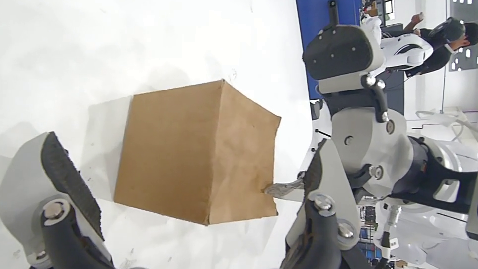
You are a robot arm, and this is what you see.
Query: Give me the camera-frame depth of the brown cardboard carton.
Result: roughly 5.2 inches
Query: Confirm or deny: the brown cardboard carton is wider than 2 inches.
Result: yes
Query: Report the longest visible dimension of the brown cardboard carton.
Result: roughly 4.4 inches
